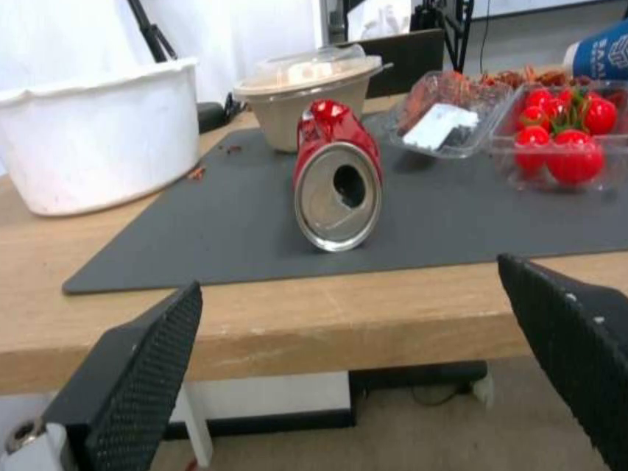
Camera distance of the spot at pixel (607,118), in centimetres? The camera is 30.1 centimetres from the spot at pixel (607,118).
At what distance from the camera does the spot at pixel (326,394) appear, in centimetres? Around 106.9 centimetres.
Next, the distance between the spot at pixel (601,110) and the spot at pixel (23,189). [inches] I get 21.2 inches.
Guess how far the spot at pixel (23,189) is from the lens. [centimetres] Approximately 36.1 centimetres.
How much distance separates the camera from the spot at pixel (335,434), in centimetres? 107.5 centimetres from the camera.
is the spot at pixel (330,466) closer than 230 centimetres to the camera yep
